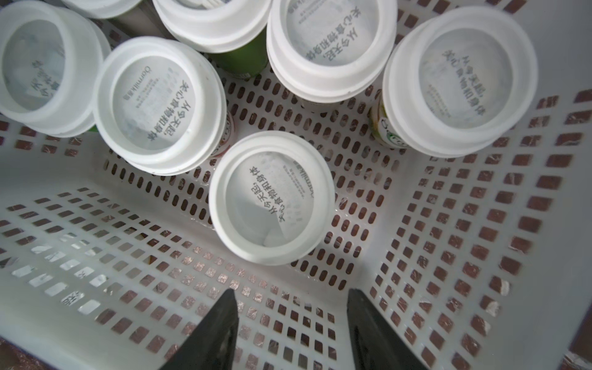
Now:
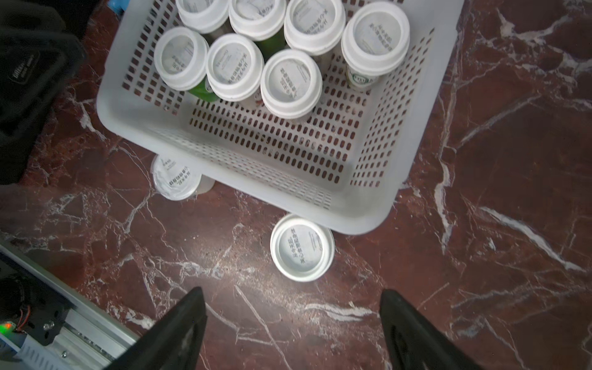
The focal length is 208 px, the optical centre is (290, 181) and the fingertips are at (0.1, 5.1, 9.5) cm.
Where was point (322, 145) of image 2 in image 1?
[323, 228]
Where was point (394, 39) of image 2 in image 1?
[490, 90]
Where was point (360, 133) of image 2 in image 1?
[387, 216]
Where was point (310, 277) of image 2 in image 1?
out of view
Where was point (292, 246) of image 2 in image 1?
out of view
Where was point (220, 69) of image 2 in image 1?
[132, 106]
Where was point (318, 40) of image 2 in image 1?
[337, 79]
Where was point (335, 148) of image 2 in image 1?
[343, 235]
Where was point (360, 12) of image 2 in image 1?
[436, 25]
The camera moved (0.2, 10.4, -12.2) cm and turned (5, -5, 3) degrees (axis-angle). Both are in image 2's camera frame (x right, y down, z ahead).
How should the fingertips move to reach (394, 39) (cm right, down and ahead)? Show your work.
In image 1: (490, 90)
Lens distortion: small
With the camera's turn undone = (490, 90) rotated by (-5, 5, -3) degrees = (514, 92)
Disparity in x = 514 - 394 = 120 px
Pixels from centre = 514 - 290 = 224 px
Depth = (focal length * move right - pixels from centre * move ahead) / disparity = (208 * 0.2 - 224 * (-12.2)) / 120 = (41.6 - (-2732.8)) / 120 = 2774.4 / 120 = 23.1 cm
Right of the camera ~ 11.5 cm
Down from the camera ~ -14.8 cm
Offset = (right, down, depth) - fingertips = (11.5, -14.8, 23.1) - (0.1, 5.1, 9.5) = (11.4, -19.9, 13.6) cm
Between the fingers? no
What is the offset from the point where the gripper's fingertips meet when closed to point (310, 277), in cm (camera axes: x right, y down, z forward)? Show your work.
In image 1: out of view, so can't triangulate
Estimated depth ~ 22.2 cm
Right of the camera ~ 2.0 cm
Down from the camera ~ 9.6 cm
Offset = (right, down, depth) - fingertips = (2.0, 9.6, 22.2) - (0.1, 5.1, 9.5) = (1.9, 4.5, 12.7) cm
Between the fingers? no
